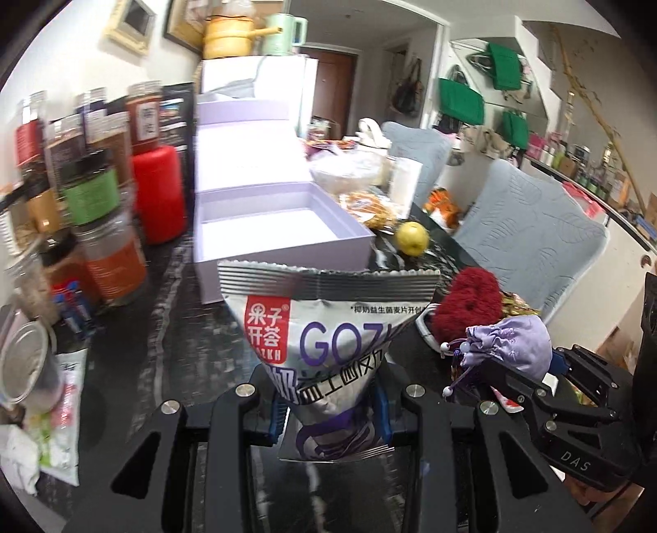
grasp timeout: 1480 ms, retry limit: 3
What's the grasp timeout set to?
The grasp timeout is set to 1480 ms.
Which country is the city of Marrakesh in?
Marrakesh is in Morocco.
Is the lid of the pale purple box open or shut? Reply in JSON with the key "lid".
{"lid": "open"}
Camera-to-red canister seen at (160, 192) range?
0.309 m.
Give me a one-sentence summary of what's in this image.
A black gripper holds a silver and purple snack packet above a cluttered dark marble-look table with jars, a box and other household items, with chairs and a room behind.
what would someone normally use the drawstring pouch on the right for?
It's normally used to hold and carry small items, with the string pulling it closed.
